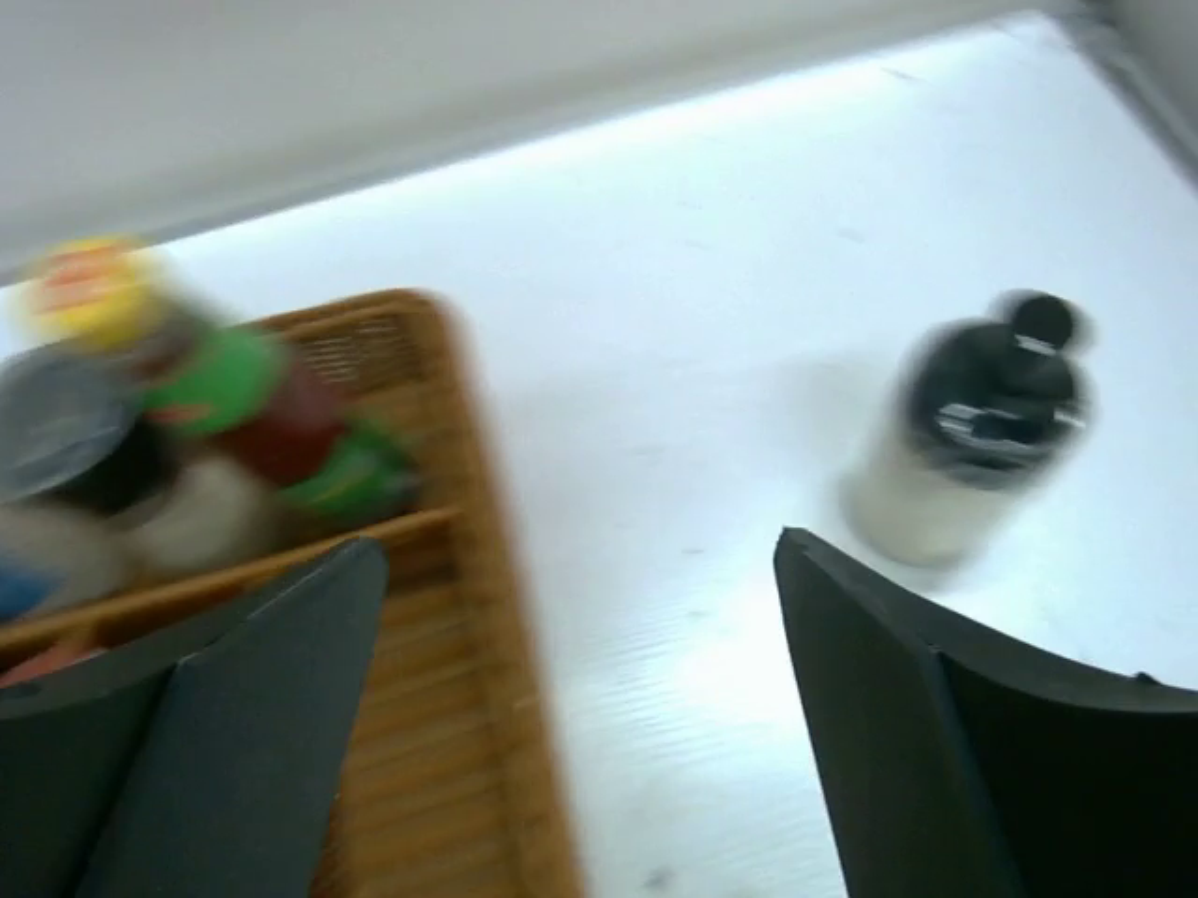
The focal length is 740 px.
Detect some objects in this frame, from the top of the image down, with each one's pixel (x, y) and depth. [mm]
black lidded jar: [991, 406], 234 mm
black lidded jar: [73, 436], 246 mm
brown wooden tray: [450, 786], 306 mm

